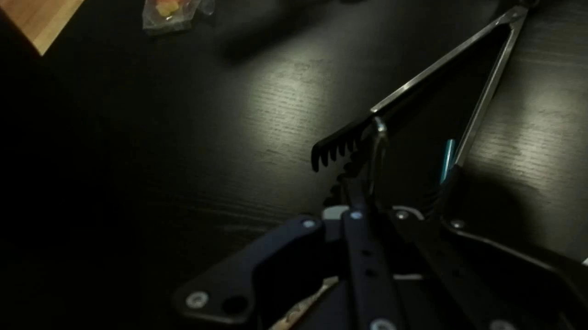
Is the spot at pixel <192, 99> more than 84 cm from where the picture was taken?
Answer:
no
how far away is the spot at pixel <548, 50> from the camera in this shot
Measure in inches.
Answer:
about 14.0 in
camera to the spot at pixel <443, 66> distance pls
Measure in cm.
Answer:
about 35.1 cm
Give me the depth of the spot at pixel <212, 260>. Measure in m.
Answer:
about 0.322 m
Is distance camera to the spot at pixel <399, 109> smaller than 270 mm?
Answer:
no
